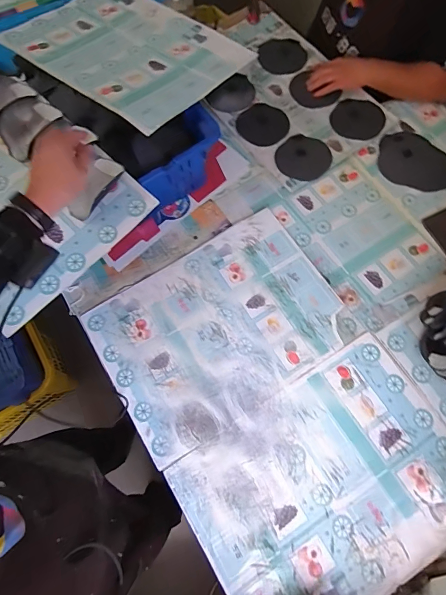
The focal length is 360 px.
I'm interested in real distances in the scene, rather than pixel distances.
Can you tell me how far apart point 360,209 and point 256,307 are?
1.275 feet

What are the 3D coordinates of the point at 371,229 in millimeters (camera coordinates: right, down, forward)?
(378, -173, 905)

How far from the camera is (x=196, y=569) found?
1429mm

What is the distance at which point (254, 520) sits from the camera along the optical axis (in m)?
0.696

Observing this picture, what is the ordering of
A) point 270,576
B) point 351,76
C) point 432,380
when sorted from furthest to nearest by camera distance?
point 351,76 > point 432,380 > point 270,576

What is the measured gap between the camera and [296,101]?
1.067 metres

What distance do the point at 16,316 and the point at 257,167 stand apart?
69.6 cm

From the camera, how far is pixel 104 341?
82.1 cm

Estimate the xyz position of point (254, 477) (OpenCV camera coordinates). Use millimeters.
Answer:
(65, 364, 719)

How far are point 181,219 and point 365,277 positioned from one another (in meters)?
0.489

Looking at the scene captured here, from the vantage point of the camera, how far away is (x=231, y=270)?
34.17 inches

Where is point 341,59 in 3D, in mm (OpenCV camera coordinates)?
(346, -694, 1036)

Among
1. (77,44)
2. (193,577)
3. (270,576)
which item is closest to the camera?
(270,576)

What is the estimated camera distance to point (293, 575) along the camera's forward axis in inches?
26.07

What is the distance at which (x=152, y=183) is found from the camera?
2.606ft

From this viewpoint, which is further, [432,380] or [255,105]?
[255,105]

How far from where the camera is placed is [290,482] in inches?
28.08

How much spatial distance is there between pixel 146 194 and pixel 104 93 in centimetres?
28.3

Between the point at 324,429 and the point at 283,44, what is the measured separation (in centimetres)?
115.8

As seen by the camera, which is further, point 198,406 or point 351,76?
point 351,76

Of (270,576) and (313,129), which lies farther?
(313,129)

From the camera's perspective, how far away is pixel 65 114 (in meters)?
0.803

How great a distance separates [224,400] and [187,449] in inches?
4.98
